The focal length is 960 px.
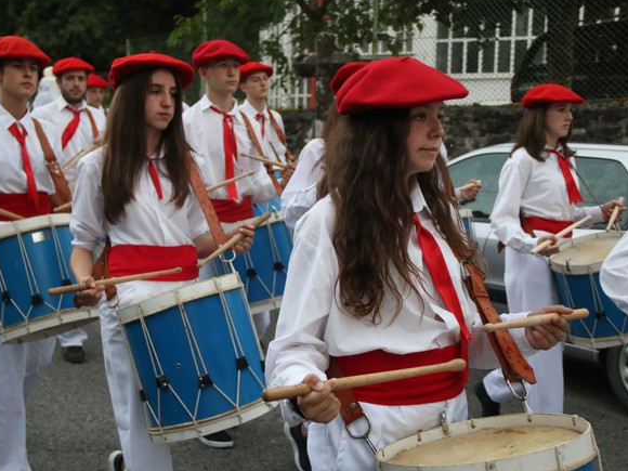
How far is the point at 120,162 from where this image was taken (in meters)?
3.92

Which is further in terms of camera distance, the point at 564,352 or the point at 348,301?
the point at 564,352

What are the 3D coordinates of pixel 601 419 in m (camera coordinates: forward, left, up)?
(5.69, -1.70, -1.09)

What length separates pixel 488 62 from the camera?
11233mm

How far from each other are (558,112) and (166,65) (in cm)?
263

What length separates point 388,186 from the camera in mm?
2599

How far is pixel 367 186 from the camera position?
2593 mm

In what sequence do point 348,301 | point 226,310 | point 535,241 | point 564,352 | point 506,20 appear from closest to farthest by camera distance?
point 348,301, point 226,310, point 535,241, point 564,352, point 506,20

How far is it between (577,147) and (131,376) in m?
3.82

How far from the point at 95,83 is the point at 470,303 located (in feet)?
32.6

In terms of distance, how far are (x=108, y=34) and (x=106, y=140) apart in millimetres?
21840

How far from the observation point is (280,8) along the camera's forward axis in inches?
510

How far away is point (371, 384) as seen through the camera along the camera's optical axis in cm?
249

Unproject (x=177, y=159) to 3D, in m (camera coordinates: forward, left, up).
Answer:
(4.09, 0.59, 0.32)

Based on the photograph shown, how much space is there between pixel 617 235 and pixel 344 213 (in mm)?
3175

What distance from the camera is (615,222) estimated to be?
19.2 feet

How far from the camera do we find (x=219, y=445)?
5285 millimetres

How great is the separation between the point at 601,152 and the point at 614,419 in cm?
173

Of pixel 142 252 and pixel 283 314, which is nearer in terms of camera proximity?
pixel 283 314

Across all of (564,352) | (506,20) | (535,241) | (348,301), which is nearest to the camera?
(348,301)

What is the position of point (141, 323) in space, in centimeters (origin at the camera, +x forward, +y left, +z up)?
(351, 63, -32)

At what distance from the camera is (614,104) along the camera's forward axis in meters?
9.87

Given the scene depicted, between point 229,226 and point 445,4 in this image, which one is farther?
point 445,4
